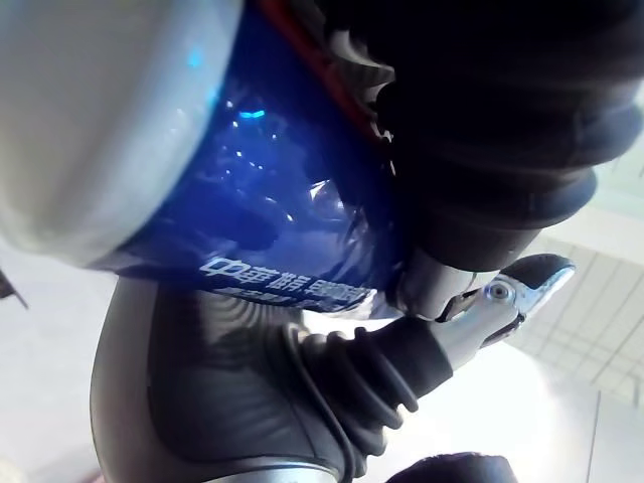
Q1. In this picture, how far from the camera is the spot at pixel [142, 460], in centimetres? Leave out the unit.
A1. 8.1

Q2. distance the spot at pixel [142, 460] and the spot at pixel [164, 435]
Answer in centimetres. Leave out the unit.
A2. 1.0

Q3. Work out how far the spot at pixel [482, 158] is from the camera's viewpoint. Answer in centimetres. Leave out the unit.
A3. 5.4

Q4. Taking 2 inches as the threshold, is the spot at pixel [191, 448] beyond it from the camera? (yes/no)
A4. yes

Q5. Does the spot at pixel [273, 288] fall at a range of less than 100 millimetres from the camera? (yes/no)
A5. yes

